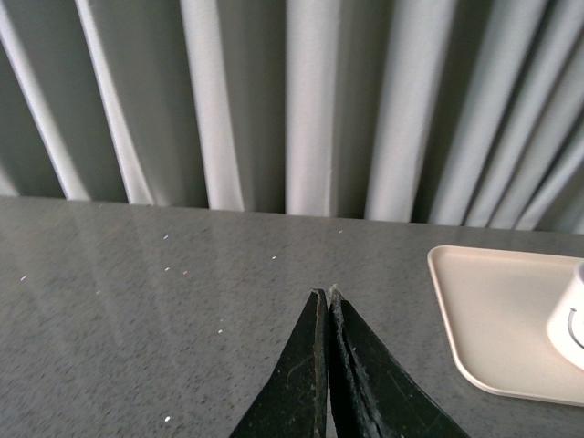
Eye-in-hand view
(1) For the log: distance between the point at [53, 178] and the point at [505, 383], in centimeters?
Solution: roughly 74.7 centimeters
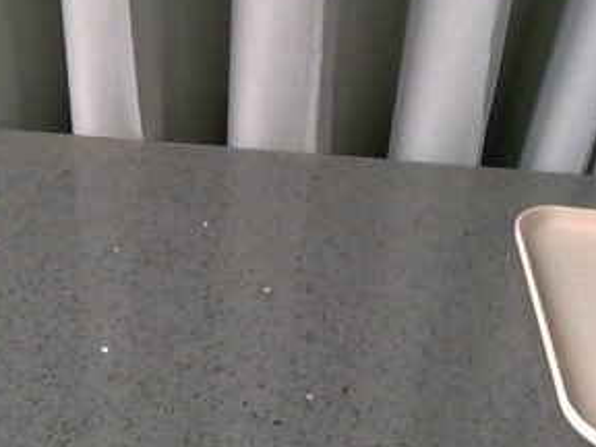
(2) For the log: distance between the point at [174, 224] and the point at [234, 305], in centimeters?
Solution: roughly 9.7 centimeters
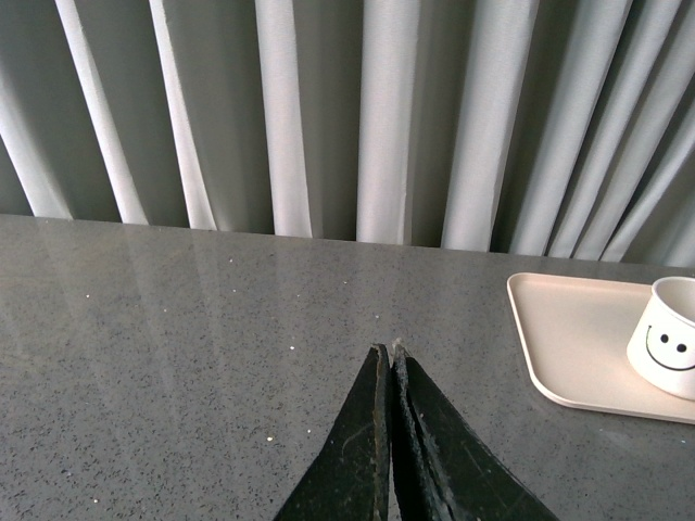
(3) For the log: distance between the point at [83, 177] and the point at [528, 390], in centimeters?
Solution: roughly 72.4 centimeters
